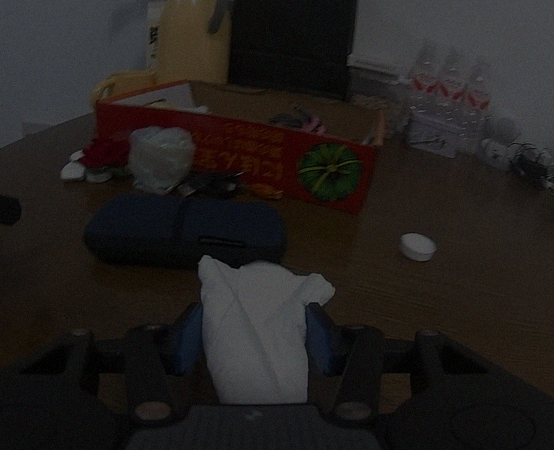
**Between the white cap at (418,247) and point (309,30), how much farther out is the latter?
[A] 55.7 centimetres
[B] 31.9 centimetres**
[B]

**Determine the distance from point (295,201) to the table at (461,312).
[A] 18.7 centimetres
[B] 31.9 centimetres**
[A]

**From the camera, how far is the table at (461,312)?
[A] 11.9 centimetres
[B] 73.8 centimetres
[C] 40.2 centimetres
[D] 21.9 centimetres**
[D]

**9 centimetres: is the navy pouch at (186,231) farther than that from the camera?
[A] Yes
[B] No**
[A]

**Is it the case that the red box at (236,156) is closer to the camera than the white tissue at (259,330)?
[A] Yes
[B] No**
[B]

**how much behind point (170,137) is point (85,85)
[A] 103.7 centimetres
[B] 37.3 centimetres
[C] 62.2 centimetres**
[C]

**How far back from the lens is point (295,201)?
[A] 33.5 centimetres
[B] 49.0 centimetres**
[A]

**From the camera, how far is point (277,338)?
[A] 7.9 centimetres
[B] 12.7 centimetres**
[B]

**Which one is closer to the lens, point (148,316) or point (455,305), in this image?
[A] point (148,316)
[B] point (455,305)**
[A]

